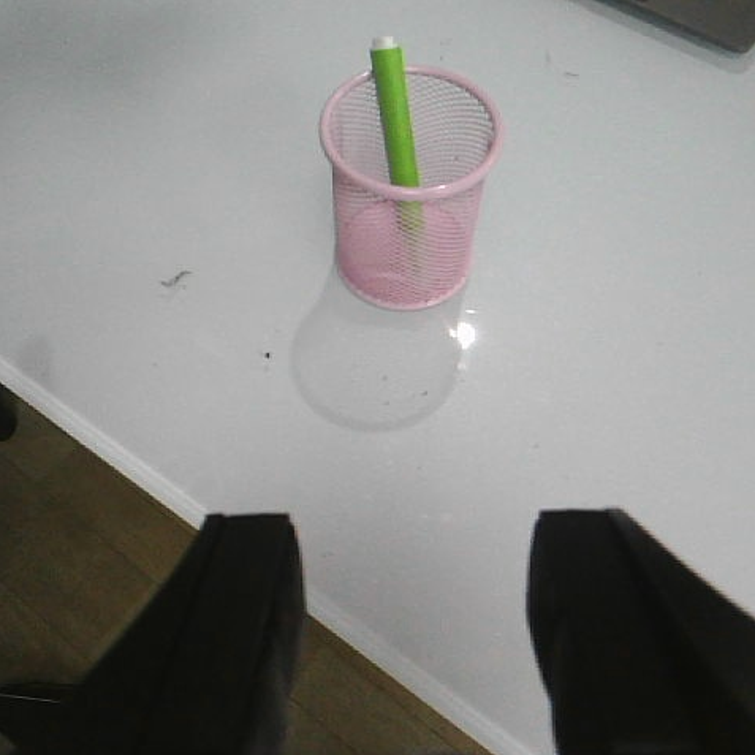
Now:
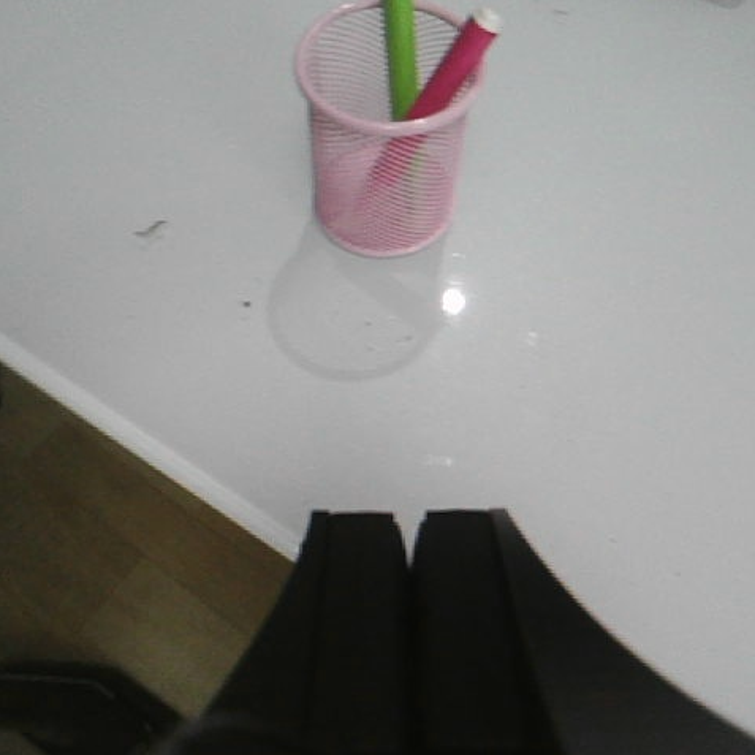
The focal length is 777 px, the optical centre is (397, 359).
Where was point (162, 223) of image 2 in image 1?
[187, 274]
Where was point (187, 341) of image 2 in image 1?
[211, 390]
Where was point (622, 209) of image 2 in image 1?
[633, 268]
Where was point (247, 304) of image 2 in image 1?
[268, 355]
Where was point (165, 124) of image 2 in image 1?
[194, 176]
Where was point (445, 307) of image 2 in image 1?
[461, 363]
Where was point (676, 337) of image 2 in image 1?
[684, 396]
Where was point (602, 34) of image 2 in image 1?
[615, 94]
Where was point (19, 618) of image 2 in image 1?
[28, 639]
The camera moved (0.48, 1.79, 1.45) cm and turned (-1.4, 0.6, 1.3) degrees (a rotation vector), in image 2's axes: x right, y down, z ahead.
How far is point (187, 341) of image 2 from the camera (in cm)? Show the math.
In image 1: (211, 390)
Lens distortion: small
Corrected for the turn = (211, 390) rotated by (1.4, -0.6, -1.3) degrees = (203, 375)
Disparity in y = 375 - 341 = 34 px
Pixels from centre = 375 - 359 = 16 px
Depth = (focal length * move down - pixels from centre * move ahead) / disparity = (777 * 1.79 - 16 * 1.45) / 34 = (1390.83 - 23.2) / 34 = 1367.63 / 34 = 40.2 cm
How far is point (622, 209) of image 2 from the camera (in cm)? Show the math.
In image 1: (633, 268)
Lens distortion: small
Corrected for the turn = (633, 268) rotated by (1.4, -0.6, -1.3) degrees = (623, 244)
Disparity in y = 244 - 209 = 35 px
Pixels from centre = 244 - 359 = -115 px
Depth = (focal length * move down - pixels from centre * move ahead) / disparity = (777 * 1.79 - (-115) * 1.45) / 35 = (1390.83 - (-166.75)) / 35 = 1557.58 / 35 = 44.5 cm
